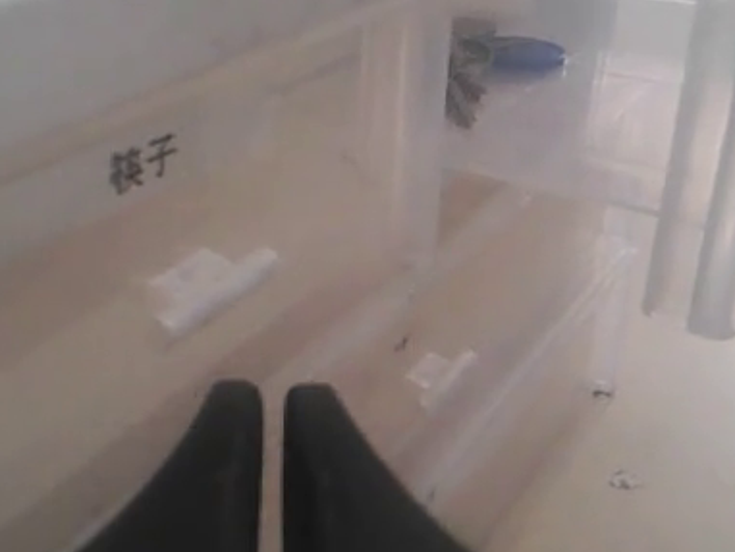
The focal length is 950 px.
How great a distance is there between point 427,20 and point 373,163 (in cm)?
2.9

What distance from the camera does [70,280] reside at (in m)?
0.113

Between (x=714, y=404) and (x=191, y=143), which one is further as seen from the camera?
(x=714, y=404)

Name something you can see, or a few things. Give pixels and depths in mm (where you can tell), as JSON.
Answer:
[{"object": "keys", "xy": [506, 60]}, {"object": "bold dark label", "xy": [139, 163], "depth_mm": 114}, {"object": "white tab handle", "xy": [209, 284], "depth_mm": 128}]

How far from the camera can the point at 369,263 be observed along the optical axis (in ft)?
0.617

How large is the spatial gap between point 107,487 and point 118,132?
5.4 cm

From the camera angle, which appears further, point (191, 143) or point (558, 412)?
point (558, 412)

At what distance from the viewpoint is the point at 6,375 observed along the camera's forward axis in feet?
0.362

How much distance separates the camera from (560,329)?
1.086ft

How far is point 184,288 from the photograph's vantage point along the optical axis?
12.6 cm

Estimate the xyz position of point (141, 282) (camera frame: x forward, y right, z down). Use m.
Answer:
(0.125, -0.030, 0.001)

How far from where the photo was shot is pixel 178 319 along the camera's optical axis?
12.1 centimetres

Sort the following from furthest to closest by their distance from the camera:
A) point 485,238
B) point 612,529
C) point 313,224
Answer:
point 612,529 > point 485,238 > point 313,224

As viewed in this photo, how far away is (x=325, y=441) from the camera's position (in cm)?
10.0

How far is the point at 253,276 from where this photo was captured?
13.3cm

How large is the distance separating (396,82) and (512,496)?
20.2cm

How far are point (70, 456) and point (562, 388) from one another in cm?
25.9

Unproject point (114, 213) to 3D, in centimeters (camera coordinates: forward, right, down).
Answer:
(11.4, -3.1, -0.8)
